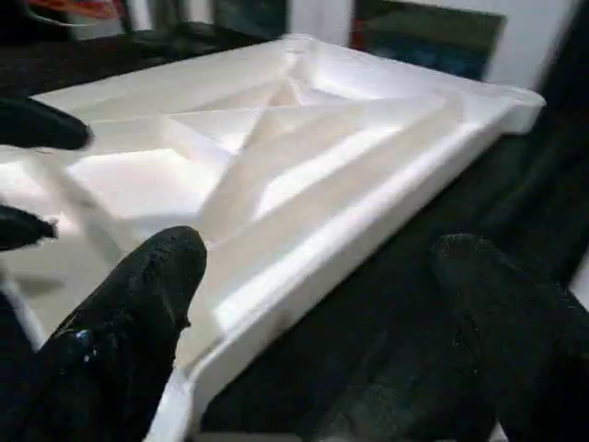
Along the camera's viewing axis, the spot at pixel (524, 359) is 6.4 centimetres out.
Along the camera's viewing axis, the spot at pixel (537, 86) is 46.7 centimetres out.
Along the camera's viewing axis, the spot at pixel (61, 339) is 6.2 centimetres out.
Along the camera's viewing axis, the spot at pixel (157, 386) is 7.5 centimetres out.
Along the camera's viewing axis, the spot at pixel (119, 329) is 6.5 centimetres out.
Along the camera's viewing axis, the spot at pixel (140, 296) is 7.3 centimetres out.
